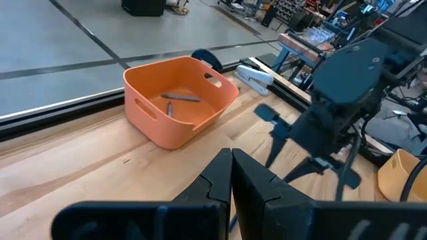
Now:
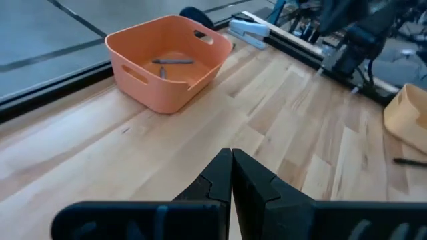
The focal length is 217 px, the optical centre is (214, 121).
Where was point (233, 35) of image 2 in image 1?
[239, 78]
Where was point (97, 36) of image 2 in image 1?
[108, 56]
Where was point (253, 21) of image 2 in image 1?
[259, 68]
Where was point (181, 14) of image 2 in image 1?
[193, 55]
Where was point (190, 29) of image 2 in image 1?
[201, 70]
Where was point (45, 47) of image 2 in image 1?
[57, 60]
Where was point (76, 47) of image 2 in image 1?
[86, 64]
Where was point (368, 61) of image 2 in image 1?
[364, 120]
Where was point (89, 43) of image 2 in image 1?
[100, 62]
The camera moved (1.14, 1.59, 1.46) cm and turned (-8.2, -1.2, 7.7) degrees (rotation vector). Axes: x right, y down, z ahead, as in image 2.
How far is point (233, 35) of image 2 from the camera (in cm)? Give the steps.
Same point in image 1: (239, 78)
Lens distortion: small
Without the rotation = (239, 78) rotated by (8.2, 1.2, -7.7) degrees = (236, 41)
Parallax in y = 41 - 35 = 6 px, too small to triangulate
Depth ~ 63.8 cm
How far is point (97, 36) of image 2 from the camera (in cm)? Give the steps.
Same point in image 1: (108, 56)
Lens distortion: small
Without the rotation = (108, 56) rotated by (8.2, 1.2, -7.7) degrees = (98, 37)
Parallax in x = 98 - 97 = 1 px, too small to triangulate
Depth ~ 200.1 cm
